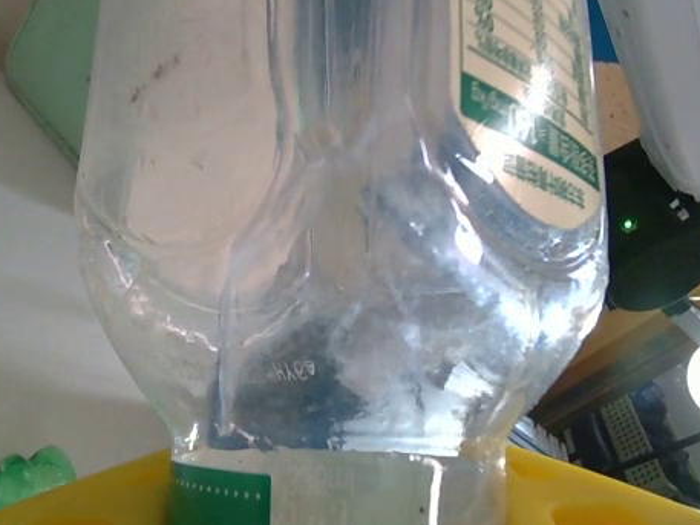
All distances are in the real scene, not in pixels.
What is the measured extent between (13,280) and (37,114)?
21.9 cm

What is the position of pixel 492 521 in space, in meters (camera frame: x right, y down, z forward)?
(0.016, 0.029, 0.067)

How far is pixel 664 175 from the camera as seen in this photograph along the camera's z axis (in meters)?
0.366

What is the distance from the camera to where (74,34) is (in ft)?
1.859

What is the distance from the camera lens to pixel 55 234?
55.0cm

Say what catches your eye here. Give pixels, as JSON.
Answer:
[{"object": "bottle", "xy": [337, 222]}]

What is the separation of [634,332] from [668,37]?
1.137 meters

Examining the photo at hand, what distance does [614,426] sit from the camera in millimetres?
1438

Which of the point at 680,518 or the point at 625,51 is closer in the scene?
the point at 680,518

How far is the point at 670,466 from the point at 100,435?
1308 millimetres

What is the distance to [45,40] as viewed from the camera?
0.582 meters

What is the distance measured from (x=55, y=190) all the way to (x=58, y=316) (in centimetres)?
15.1

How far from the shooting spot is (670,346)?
1.308 m

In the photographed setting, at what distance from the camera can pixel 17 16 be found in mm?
655

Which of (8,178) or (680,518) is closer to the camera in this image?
(680,518)

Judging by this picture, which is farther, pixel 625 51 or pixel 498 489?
pixel 625 51

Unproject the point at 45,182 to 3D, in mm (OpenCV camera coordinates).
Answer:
(-303, -79, 581)

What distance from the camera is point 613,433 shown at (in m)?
1.437
